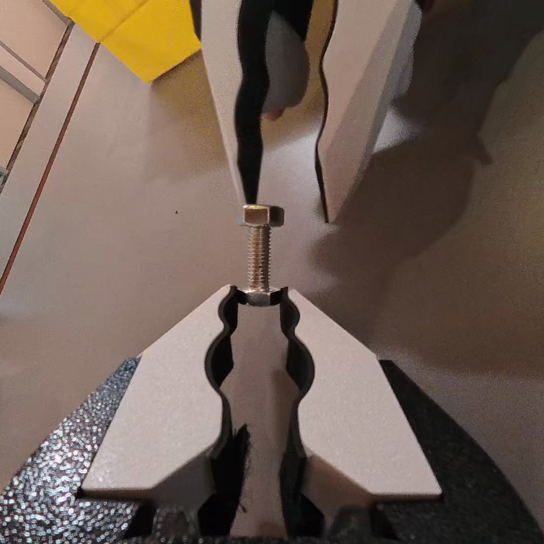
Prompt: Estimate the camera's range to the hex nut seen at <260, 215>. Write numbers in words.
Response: fourteen centimetres

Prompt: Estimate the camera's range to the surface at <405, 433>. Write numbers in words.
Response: seven centimetres

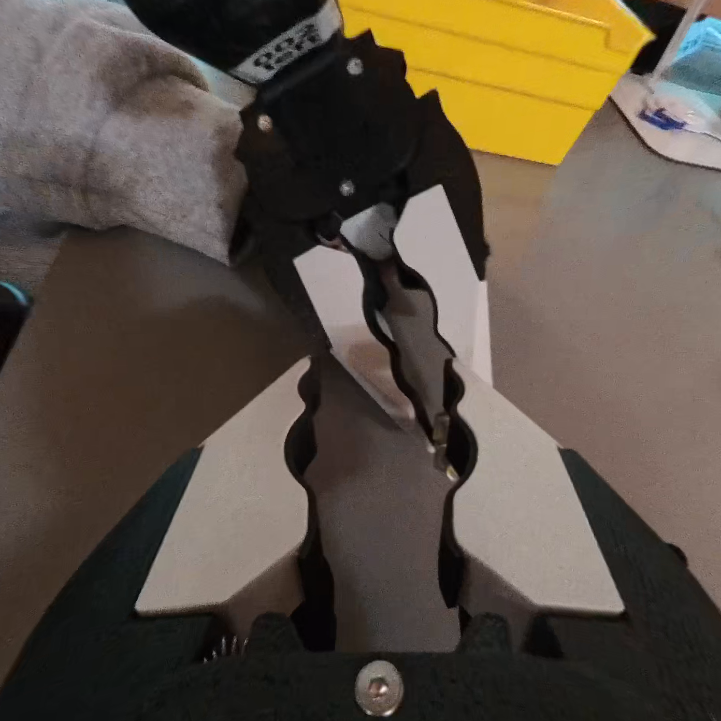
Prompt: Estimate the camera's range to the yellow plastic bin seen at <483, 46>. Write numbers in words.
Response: thirty-two centimetres

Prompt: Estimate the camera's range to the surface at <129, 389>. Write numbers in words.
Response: nineteen centimetres

